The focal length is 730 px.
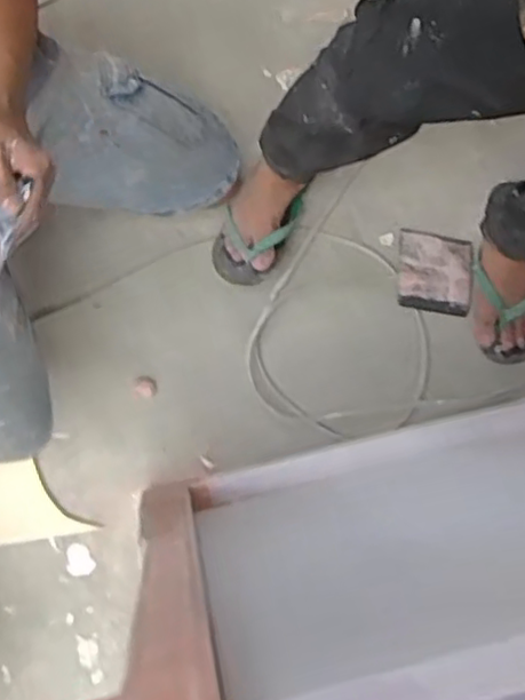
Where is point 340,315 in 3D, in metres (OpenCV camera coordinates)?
(0.113, -0.061, 1.111)

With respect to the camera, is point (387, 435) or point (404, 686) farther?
point (387, 435)

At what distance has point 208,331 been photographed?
1111 millimetres

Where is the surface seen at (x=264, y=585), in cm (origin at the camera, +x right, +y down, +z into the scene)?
(-0.2, 19.5, 71.4)

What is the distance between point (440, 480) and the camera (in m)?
0.922

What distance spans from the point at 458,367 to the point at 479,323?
0.246ft

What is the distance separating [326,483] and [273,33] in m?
0.704

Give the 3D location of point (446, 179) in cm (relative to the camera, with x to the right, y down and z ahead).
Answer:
(29.6, -28.2, 116.7)

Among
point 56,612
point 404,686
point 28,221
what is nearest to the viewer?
point 404,686

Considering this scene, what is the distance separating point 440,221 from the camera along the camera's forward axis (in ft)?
3.769

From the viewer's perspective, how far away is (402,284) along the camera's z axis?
3.727 feet

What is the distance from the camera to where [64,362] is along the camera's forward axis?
41.78 inches

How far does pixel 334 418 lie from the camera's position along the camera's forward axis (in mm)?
1106

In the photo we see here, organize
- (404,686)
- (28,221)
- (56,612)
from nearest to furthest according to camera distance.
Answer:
(404,686), (28,221), (56,612)

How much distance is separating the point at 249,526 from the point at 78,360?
34.7 centimetres

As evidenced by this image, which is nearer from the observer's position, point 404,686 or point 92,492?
point 404,686

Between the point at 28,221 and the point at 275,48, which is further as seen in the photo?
the point at 275,48

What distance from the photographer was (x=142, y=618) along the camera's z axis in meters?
0.526

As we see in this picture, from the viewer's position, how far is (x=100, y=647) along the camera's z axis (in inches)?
41.41

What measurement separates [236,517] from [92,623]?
26.7 centimetres

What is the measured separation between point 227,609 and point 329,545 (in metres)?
0.136

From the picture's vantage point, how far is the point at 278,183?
107.0 cm

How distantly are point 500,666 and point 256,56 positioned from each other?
989 mm
